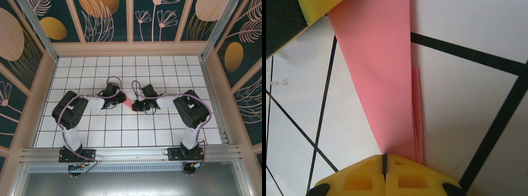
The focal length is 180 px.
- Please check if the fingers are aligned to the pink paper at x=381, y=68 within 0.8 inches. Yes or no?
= no
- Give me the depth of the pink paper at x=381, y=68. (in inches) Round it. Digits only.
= 4
